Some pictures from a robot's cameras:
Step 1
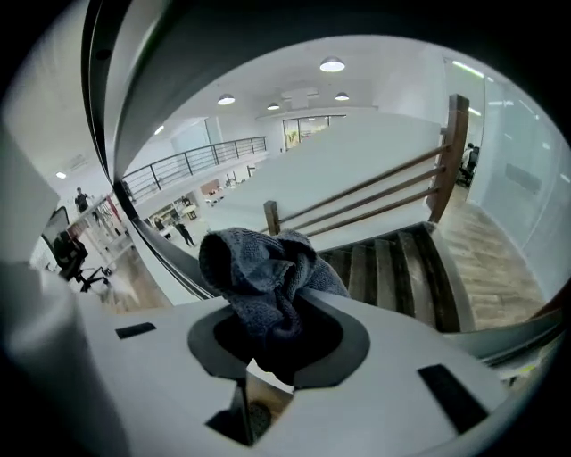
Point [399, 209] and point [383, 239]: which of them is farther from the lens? point [383, 239]
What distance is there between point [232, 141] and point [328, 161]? around 19.3 feet
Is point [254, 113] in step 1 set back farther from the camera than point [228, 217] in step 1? yes
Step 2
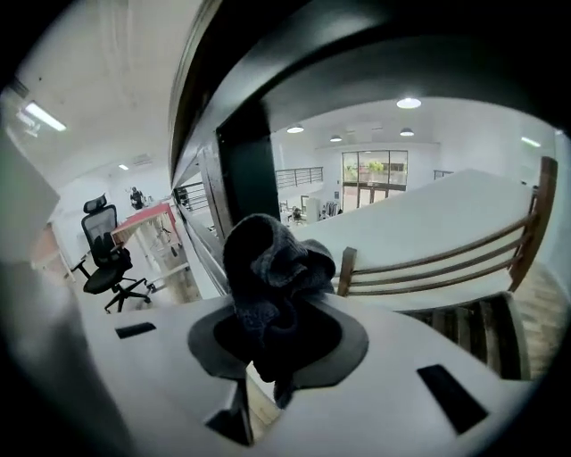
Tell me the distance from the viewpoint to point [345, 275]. around 5.5 feet
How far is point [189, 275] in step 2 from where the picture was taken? around 4.1 feet
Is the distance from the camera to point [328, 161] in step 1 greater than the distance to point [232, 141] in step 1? no
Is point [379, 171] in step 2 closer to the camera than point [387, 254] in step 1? no
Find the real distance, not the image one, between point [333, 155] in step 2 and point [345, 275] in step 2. around 23.1 feet
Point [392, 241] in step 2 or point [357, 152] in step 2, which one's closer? point [392, 241] in step 2
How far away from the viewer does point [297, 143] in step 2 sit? around 19.5 feet
